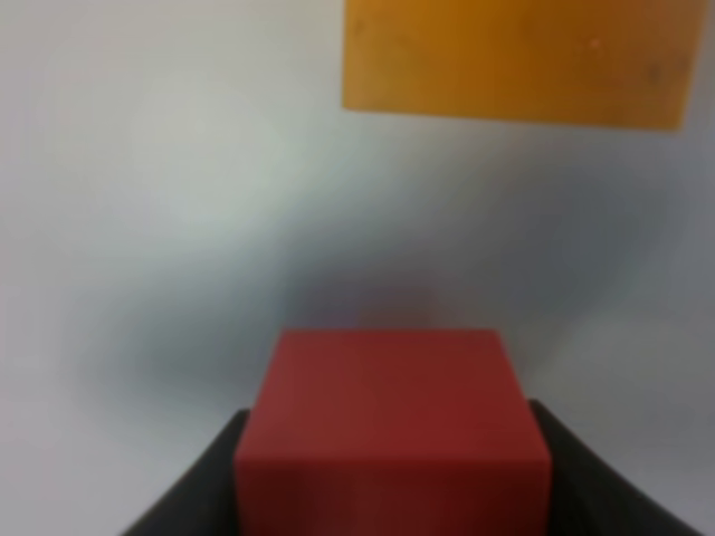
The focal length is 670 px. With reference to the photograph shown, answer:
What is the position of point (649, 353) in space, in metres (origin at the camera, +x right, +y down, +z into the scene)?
(0.057, 0.016, 0.131)

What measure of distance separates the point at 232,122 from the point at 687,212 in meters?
0.084

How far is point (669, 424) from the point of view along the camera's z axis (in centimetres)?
13.5

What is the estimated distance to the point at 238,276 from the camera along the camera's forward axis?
13.0cm

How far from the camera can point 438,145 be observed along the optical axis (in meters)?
0.123

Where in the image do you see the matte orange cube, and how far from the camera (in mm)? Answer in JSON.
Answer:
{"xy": [514, 57], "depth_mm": 101}

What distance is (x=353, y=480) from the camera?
0.099m

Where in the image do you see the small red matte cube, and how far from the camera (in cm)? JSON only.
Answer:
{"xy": [391, 424], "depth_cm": 10.5}

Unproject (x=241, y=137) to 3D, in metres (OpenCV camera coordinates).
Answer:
(-0.021, -0.025, 0.124)

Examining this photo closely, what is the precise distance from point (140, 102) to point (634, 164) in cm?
9.0

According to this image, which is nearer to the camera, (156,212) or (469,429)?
(469,429)

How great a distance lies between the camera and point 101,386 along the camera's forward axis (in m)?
0.138

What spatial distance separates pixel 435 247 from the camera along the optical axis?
0.127 meters

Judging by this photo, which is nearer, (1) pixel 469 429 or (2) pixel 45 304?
(1) pixel 469 429

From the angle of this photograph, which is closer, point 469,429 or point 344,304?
point 469,429

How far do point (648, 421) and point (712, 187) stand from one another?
0.156 ft

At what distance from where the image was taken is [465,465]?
3.87 inches

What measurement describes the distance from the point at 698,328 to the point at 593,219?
30mm

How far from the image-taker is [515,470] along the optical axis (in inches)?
3.88
